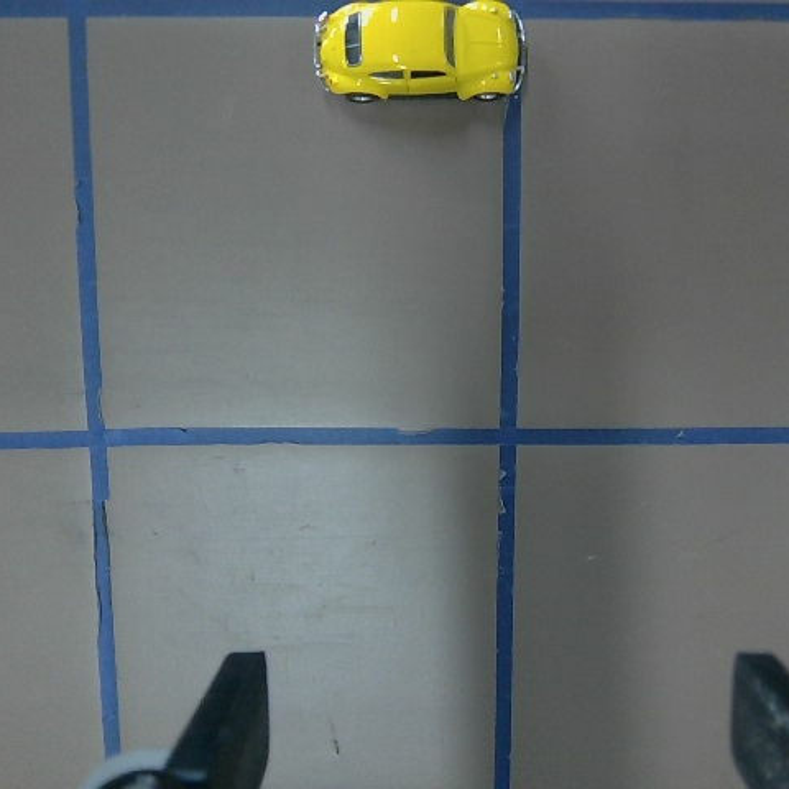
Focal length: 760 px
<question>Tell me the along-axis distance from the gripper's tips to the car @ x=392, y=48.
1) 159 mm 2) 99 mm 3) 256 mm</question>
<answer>3</answer>
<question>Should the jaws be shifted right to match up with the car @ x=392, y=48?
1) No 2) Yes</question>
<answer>1</answer>
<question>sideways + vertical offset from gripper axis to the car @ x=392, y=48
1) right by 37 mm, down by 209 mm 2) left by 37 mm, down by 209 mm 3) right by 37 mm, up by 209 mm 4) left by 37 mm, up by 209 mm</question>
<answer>4</answer>
